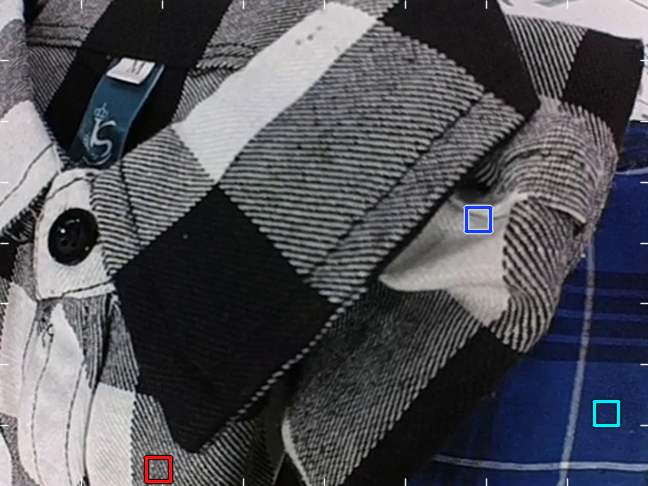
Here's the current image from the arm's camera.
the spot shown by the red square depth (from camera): 3.2 in.
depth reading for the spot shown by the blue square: 2.7 in.
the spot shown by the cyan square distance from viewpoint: 6.6 in.
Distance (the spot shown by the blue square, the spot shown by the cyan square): 6.1 in.
